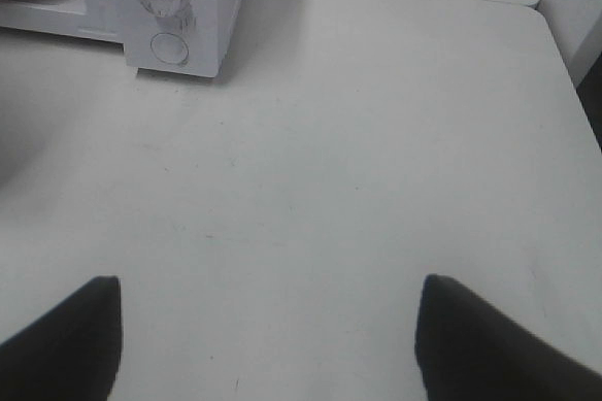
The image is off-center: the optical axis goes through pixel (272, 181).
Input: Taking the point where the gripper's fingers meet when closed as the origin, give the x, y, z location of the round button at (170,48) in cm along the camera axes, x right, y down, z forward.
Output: (-9.8, -15.6, 37.5)
